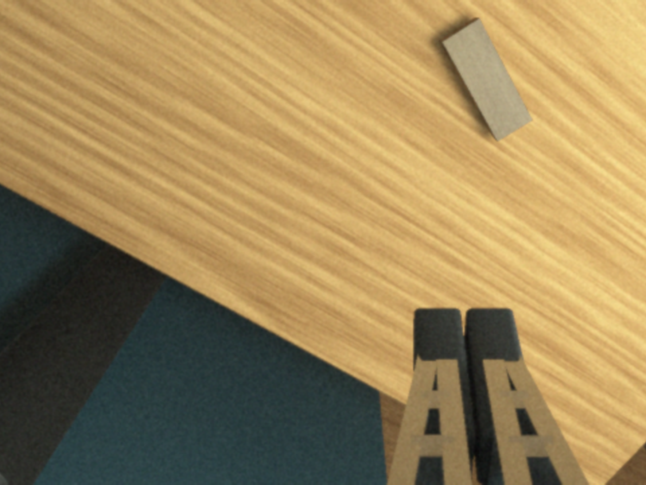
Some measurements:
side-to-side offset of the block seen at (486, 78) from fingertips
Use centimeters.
Something like 4.0cm to the right.

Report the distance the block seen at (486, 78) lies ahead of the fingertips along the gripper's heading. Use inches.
11.4in from the fingertips.

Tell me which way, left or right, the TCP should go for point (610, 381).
Going by the photo, right.

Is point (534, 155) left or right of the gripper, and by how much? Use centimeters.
Maybe 7.8cm to the right.

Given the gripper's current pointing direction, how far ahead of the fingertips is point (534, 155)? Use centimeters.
Point (534, 155): 29.5cm.

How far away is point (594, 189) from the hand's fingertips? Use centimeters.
Point (594, 189) is 34.5cm away.

